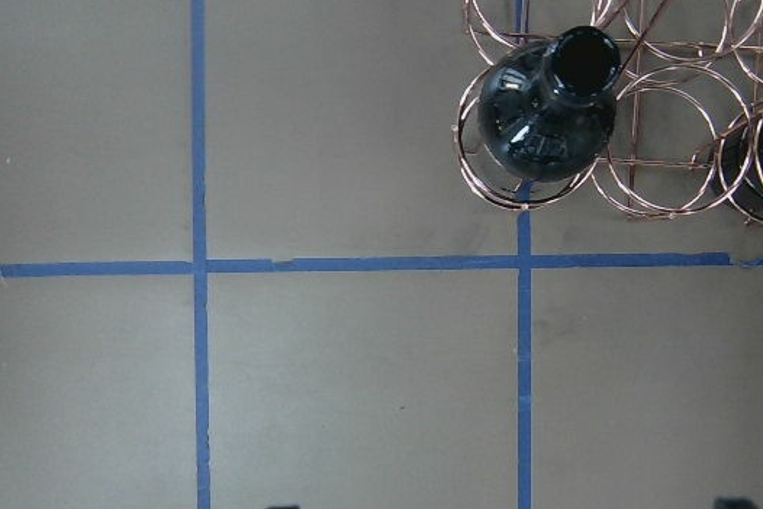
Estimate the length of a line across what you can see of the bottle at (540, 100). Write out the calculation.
Actual size ~ 6.7 cm
Opposite edges: (481, 94), (613, 109)
Size in the image = sqrt((613 - 481)**2 + (109 - 94)**2) = 133 px
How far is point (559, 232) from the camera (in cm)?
49.7
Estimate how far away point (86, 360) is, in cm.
50.8
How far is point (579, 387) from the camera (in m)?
0.50
